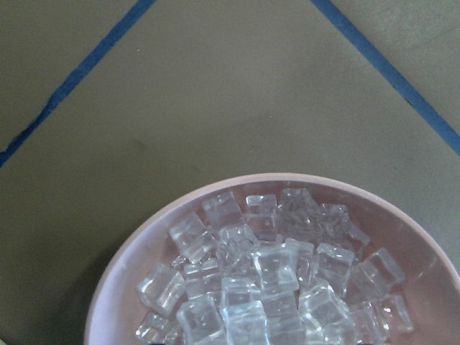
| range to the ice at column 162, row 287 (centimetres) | 22 |
